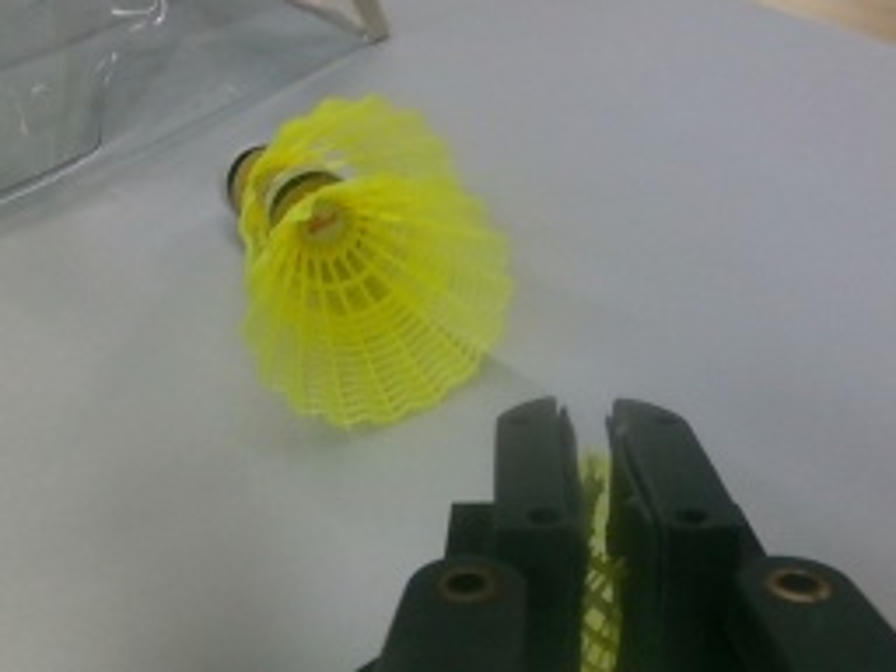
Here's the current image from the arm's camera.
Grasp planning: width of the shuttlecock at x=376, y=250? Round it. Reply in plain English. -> The width of the shuttlecock at x=376, y=250 is 0.07 m.
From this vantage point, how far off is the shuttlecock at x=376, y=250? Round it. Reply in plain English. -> Seen from the camera, the shuttlecock at x=376, y=250 lies at a depth of 0.22 m.
